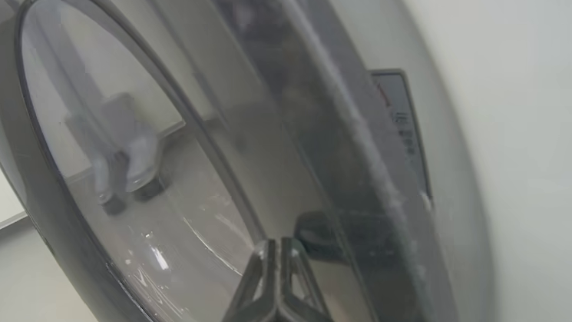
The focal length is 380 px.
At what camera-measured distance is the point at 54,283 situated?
92.2cm

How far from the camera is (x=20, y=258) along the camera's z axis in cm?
102.8

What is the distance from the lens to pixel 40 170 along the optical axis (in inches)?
13.99

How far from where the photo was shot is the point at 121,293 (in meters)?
0.385
